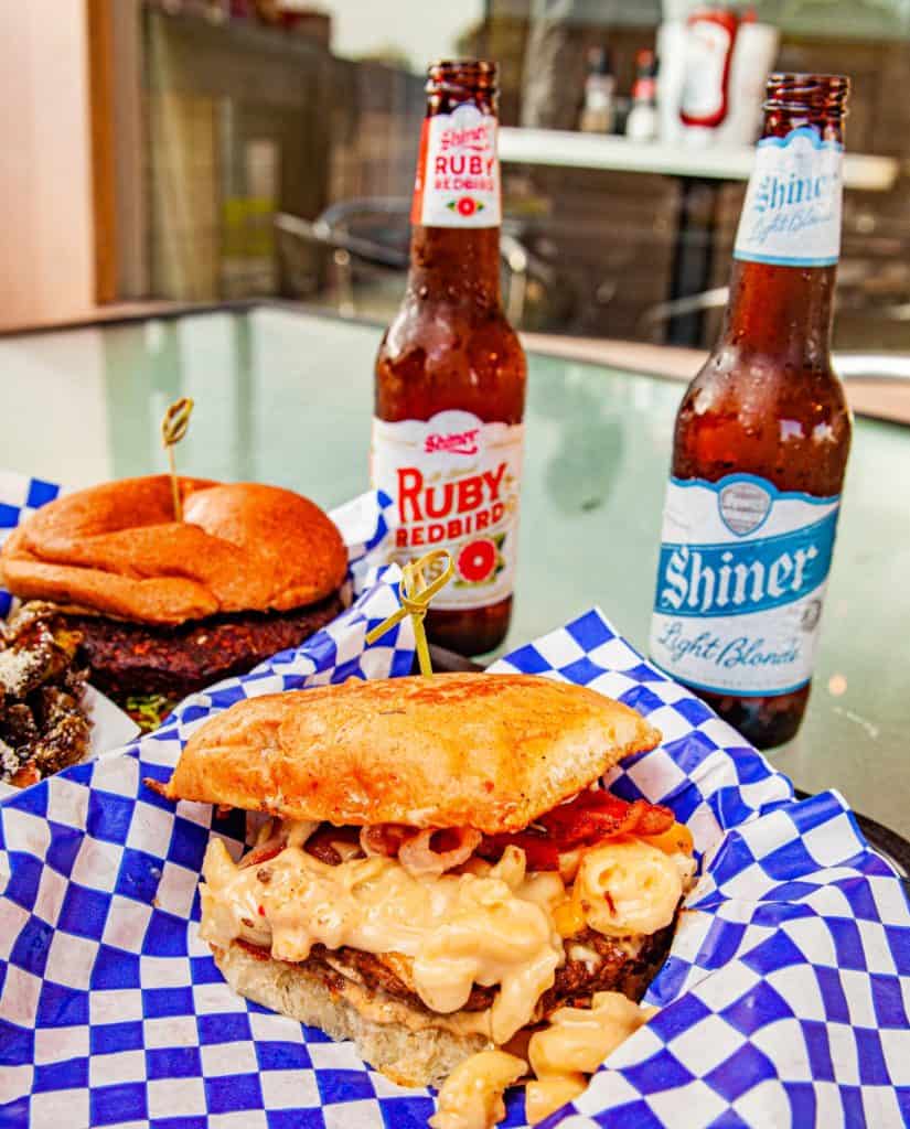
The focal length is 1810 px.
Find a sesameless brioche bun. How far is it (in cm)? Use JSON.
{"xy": [411, 751], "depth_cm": 45.8}
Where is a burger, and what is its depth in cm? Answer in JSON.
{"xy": [437, 863], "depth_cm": 45.9}
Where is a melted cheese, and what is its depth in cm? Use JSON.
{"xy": [399, 924], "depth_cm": 45.5}
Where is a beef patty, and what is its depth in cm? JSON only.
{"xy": [567, 986], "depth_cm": 45.4}
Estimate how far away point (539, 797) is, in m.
0.46
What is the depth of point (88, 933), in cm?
48.1
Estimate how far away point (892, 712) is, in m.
0.59
